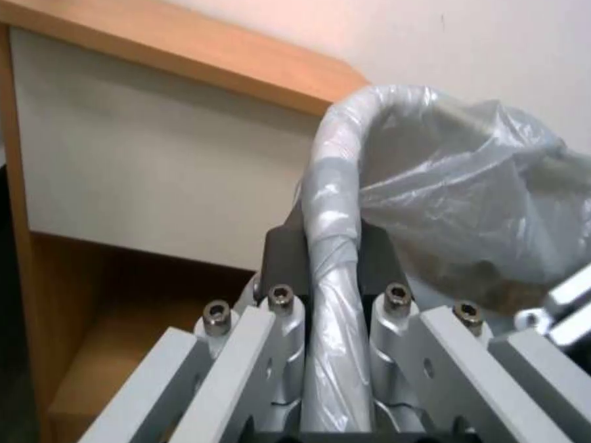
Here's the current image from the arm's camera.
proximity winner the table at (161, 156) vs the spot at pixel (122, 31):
the spot at pixel (122, 31)
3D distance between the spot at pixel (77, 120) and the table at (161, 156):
7.4 centimetres
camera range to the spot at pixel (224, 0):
55.3 centimetres
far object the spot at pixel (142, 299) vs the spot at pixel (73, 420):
the spot at pixel (142, 299)
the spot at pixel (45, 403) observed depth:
40.7 centimetres
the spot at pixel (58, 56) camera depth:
26.2 centimetres
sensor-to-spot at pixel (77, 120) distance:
28.4 centimetres
